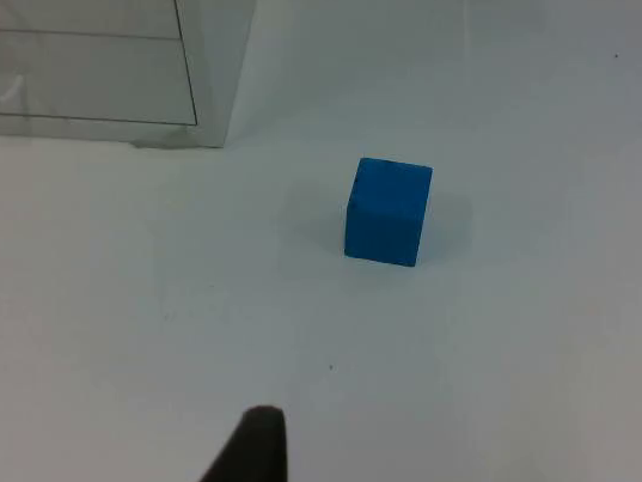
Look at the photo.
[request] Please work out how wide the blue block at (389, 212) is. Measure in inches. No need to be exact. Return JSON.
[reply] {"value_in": 2}
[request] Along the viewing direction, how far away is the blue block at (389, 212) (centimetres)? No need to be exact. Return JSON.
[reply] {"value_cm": 46}
